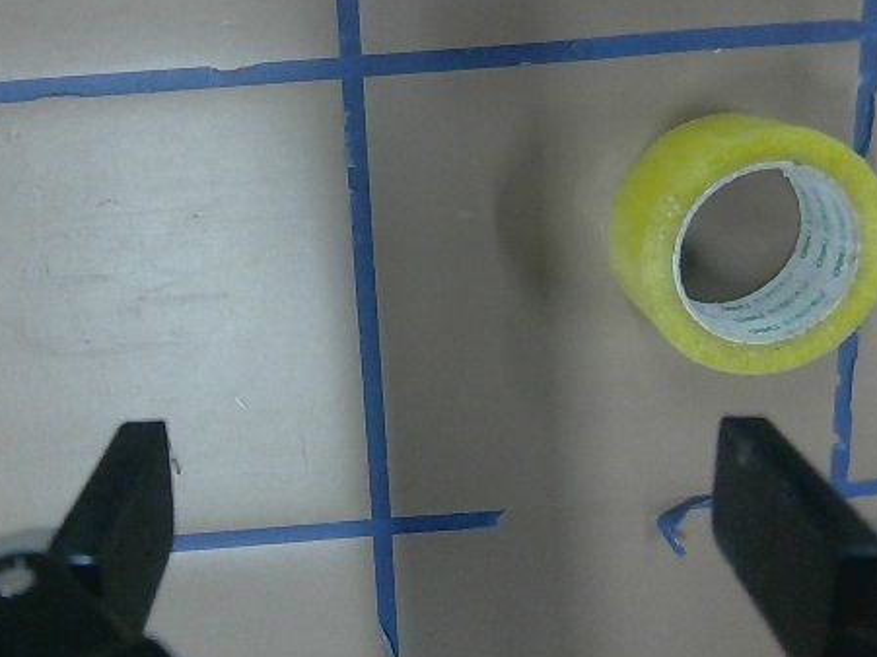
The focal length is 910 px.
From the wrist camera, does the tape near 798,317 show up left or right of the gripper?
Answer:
My answer: right.
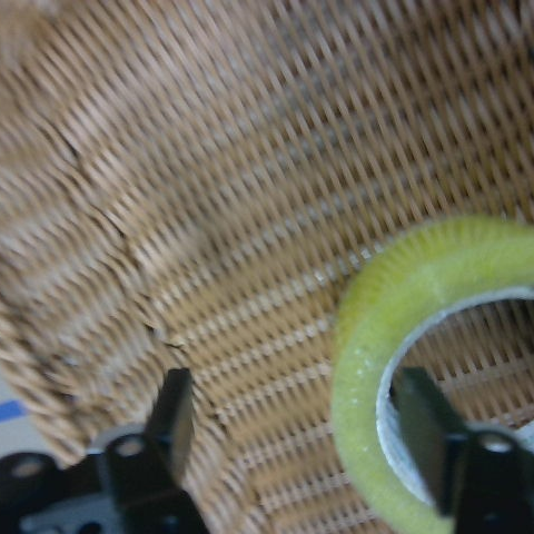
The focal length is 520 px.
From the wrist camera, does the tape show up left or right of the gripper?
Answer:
My answer: right.
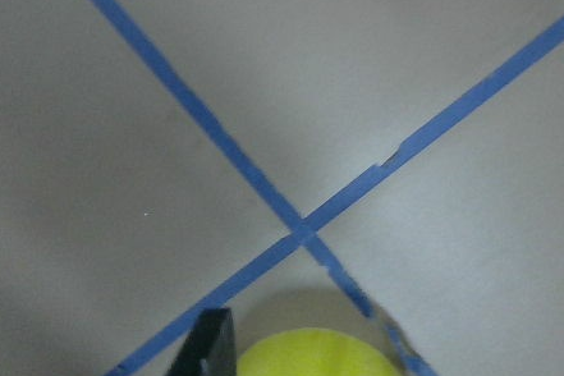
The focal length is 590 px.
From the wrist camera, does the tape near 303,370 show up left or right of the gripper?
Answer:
My answer: left.
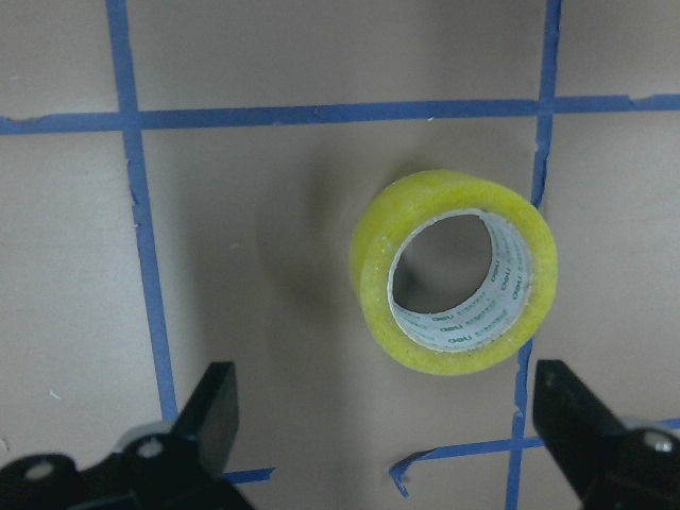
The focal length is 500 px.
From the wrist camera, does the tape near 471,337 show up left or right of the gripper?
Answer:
My answer: right.
